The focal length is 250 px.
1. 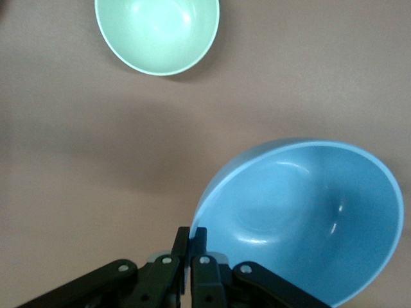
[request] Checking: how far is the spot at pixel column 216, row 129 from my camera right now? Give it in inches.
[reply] 14.6
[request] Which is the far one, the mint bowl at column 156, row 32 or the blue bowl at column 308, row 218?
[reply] mint bowl
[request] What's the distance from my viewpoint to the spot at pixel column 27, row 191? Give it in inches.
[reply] 15.0
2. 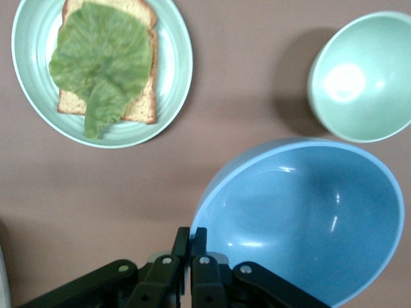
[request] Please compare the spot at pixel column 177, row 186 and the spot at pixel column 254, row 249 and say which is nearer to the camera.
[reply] spot at pixel column 254, row 249
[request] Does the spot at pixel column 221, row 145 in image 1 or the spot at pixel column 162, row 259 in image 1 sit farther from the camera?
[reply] spot at pixel column 221, row 145 in image 1
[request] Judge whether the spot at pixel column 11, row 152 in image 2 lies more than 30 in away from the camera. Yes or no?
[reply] No.
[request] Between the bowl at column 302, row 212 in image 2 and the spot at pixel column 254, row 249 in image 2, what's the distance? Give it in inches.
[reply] 1.9
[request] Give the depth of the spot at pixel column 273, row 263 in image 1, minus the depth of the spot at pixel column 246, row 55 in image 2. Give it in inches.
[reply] -4.4
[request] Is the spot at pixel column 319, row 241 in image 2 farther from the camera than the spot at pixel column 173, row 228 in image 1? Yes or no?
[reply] No.
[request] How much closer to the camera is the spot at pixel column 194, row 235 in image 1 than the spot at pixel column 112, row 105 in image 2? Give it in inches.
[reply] 5.2
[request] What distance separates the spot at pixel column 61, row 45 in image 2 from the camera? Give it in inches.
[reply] 10.7
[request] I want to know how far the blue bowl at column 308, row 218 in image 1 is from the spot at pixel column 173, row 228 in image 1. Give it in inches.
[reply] 10.7
